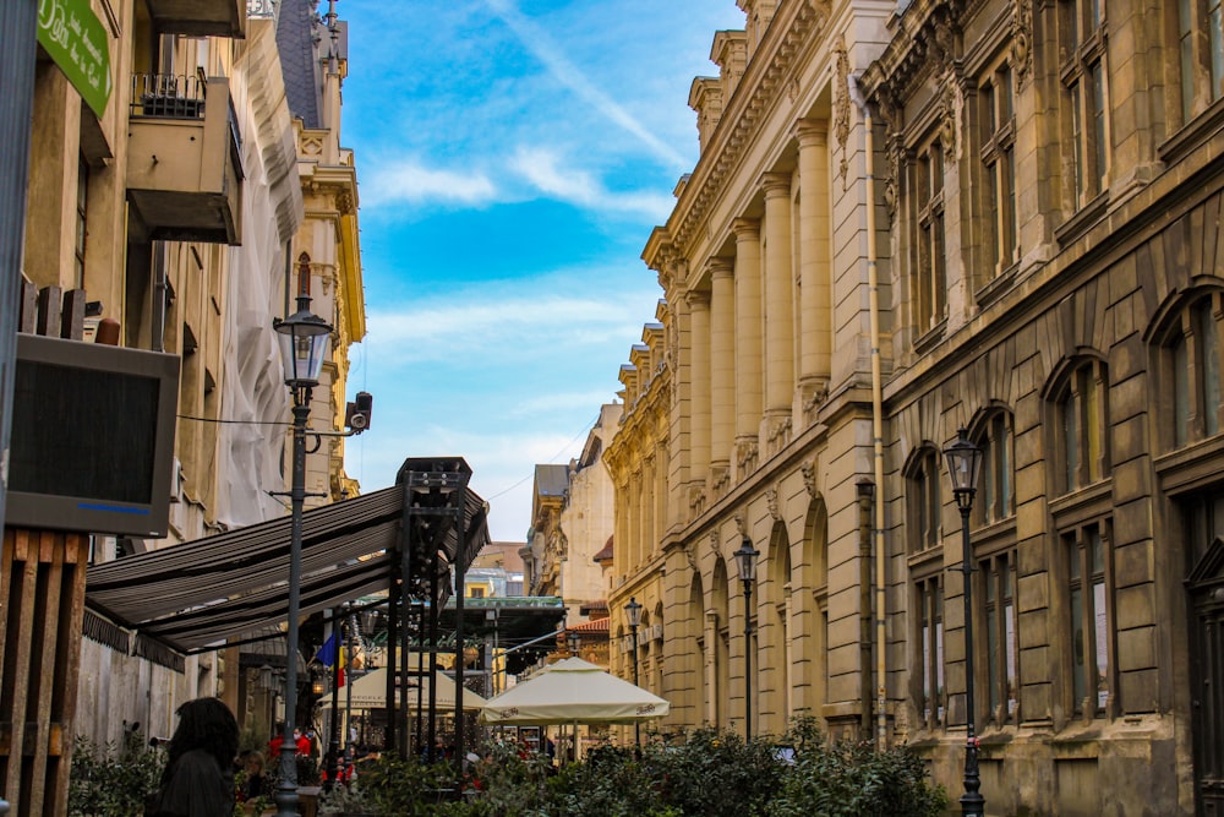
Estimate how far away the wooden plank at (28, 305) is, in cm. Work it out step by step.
Endpoints: (28, 279), (25, 333)
Real size ≈ 29.3 cm
Size in pixels = √((28 − 25)² + (333 − 279)²) = 54 px
Focal length ≈ 1680 px
Distance = focal length × real size ÷ size in pixels = 1680 × 29.3 ÷ 54 = 911.6 cm
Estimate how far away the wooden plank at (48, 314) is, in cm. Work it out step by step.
Endpoints: (51, 285), (48, 336)
Real size ≈ 28.3 cm
Size in pixels = √((51 − 48)² + (336 − 285)²) = 51 px
Distance = focal length × real size ÷ size in pixels = 1680 × 28.3 ÷ 51 = 932.2 cm
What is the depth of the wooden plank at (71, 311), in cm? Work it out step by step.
Endpoints: (74, 288), (71, 339)
Real size ≈ 28.9 cm
Size in pixels = √((74 − 71)² + (339 − 288)²) = 51 px
Distance = focal length × real size ÷ size in pixels = 1680 × 28.9 ÷ 51 = 952.0 cm
